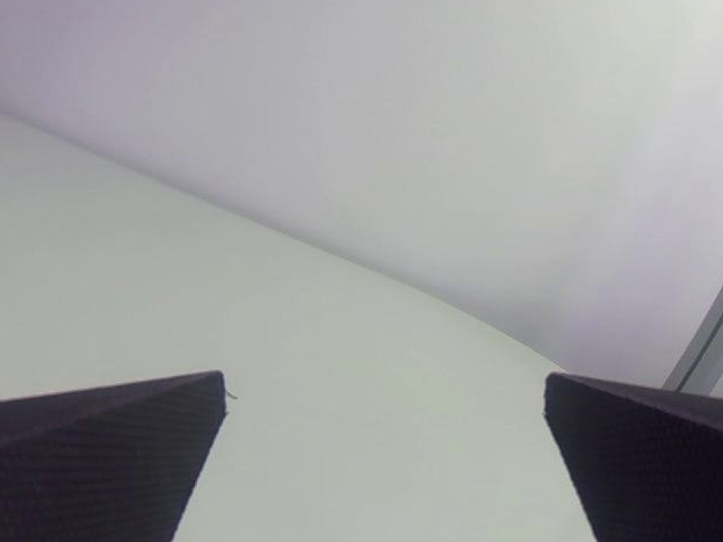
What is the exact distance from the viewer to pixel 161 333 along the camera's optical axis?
425 millimetres

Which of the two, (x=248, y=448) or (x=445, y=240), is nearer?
(x=248, y=448)

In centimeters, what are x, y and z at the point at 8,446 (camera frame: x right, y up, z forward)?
(-4.0, -2.0, 4.8)

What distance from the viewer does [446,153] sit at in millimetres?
775

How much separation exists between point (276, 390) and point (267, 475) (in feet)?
0.338

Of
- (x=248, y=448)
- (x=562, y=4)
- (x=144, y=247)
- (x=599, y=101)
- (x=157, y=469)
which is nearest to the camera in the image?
(x=157, y=469)

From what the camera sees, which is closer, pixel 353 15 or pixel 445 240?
pixel 353 15

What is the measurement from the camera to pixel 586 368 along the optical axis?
892 millimetres

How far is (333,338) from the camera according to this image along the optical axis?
556 mm

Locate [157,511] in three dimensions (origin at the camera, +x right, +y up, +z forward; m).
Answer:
(-0.036, -0.042, 0.082)

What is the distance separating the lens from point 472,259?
82.9 centimetres

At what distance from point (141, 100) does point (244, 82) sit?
0.173m

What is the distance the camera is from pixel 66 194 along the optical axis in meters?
0.584

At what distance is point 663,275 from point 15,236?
95.4 centimetres

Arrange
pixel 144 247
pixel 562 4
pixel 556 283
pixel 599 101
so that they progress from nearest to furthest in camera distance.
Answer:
pixel 144 247
pixel 562 4
pixel 599 101
pixel 556 283

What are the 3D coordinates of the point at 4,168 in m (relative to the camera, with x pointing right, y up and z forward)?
(-0.460, 0.124, 0.559)

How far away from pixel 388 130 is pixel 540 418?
0.455 m

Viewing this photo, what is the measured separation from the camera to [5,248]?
16.40 inches

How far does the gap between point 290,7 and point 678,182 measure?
2.253 feet

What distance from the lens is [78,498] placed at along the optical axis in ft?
0.197

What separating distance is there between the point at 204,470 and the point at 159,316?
18.2 cm

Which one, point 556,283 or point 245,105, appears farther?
point 556,283

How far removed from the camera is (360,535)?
31.0 centimetres
